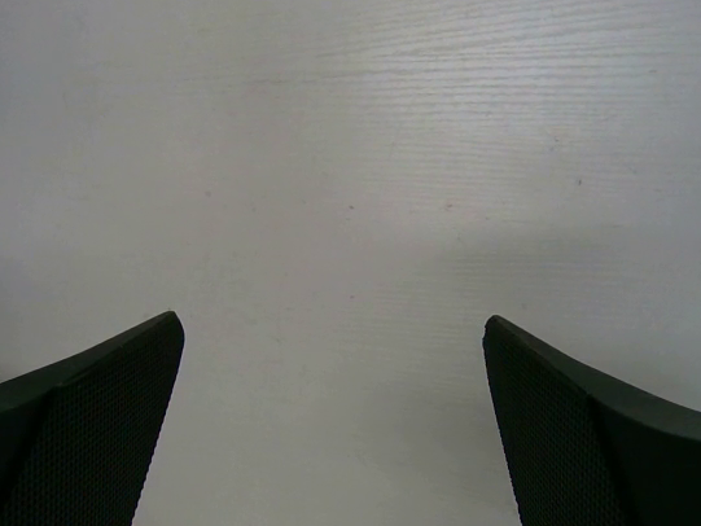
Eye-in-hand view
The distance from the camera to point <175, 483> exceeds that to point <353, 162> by nine centimetres.
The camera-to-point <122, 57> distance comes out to forty centimetres.
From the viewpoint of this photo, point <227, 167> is thirty-eight centimetres away.
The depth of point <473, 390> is thirty-three centimetres.
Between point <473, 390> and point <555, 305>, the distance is eight centimetres.
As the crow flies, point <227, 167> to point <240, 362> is fifteen centimetres.
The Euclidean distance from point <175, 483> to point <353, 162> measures thirty-one centimetres.
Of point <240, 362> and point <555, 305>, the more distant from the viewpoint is point <240, 362>.
